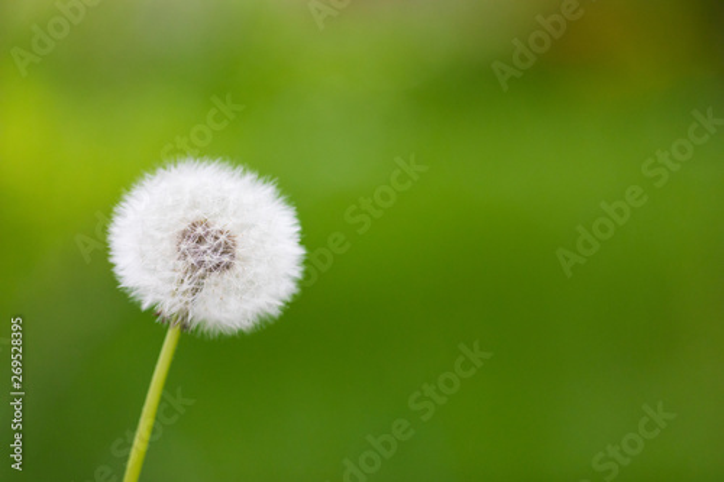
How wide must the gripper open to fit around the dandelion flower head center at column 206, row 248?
1.4cm.
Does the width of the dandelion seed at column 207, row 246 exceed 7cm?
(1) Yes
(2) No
2
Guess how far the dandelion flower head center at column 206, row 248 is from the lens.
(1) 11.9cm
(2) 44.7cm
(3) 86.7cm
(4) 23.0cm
4
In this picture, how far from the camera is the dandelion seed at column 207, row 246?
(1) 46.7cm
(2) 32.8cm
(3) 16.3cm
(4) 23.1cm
4
